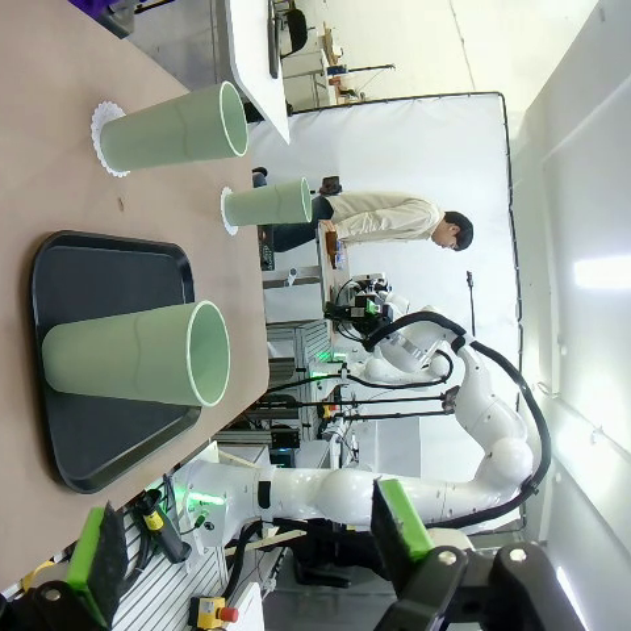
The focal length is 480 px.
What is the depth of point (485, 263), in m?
3.131
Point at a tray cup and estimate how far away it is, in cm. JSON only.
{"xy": [140, 356], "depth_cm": 36.3}
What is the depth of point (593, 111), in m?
2.406
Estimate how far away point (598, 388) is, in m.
2.687
